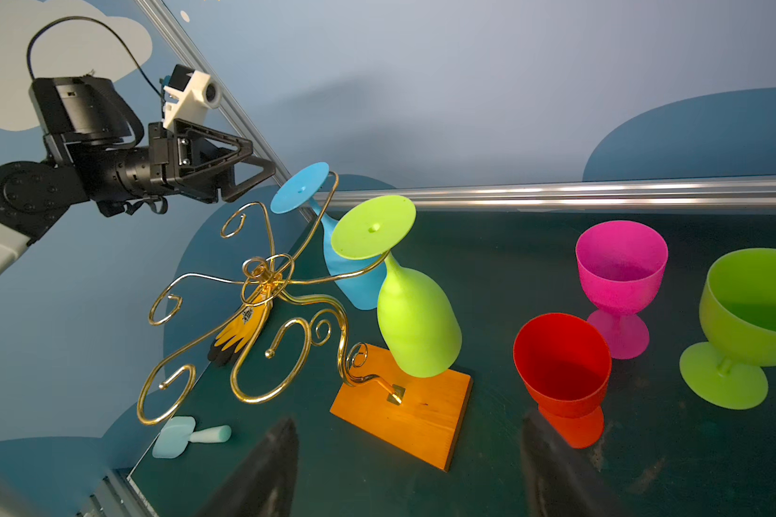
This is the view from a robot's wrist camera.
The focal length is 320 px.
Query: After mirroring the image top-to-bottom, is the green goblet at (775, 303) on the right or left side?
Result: Right.
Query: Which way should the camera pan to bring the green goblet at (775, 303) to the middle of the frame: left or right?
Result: Right.
